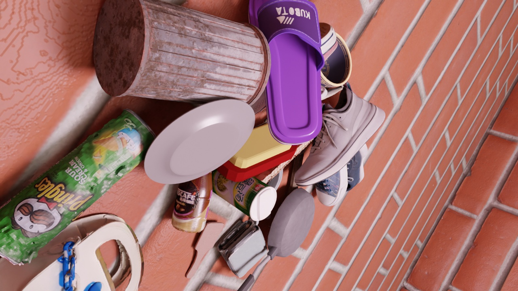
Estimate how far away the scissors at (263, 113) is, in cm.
77.0
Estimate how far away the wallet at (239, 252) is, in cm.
83.3
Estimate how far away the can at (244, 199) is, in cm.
68.7
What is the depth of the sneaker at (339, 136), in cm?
83.6
